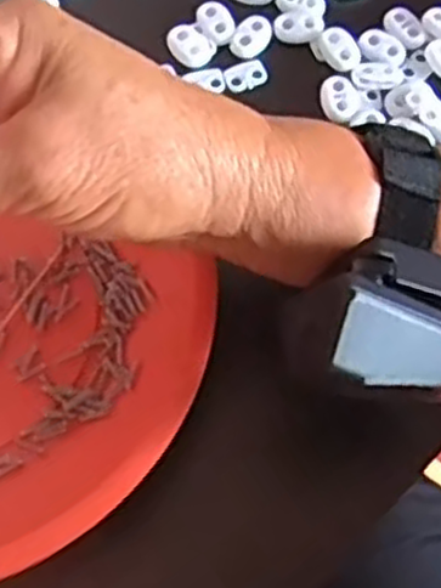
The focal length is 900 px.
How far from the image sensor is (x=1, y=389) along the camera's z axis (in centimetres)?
34.3

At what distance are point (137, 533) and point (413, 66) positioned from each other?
0.232 m

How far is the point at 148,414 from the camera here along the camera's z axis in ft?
1.072

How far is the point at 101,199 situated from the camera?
9.80 inches

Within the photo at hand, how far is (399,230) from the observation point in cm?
27.4

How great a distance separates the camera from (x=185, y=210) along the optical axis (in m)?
0.259

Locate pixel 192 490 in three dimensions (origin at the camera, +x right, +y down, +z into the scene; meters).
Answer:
(-0.011, 0.080, 0.385)

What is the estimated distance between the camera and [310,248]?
27.5cm

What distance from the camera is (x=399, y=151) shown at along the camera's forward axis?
278mm

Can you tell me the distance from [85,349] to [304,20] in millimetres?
177

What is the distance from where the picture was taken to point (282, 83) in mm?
392

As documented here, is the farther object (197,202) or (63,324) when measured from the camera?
(63,324)

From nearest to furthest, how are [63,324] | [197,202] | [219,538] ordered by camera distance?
[197,202], [63,324], [219,538]

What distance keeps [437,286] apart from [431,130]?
130mm

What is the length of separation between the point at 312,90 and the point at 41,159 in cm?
17.9

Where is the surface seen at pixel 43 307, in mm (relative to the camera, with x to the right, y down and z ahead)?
(-68, 5, 353)

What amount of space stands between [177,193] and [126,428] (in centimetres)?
10.6

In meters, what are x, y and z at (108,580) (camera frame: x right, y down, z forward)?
(-0.043, 0.112, 0.376)

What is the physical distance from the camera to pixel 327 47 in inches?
15.39

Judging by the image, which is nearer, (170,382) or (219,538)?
(170,382)

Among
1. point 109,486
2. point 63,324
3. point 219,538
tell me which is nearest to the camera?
point 109,486

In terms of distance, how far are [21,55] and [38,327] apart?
0.423 ft

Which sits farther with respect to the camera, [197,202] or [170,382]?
[170,382]
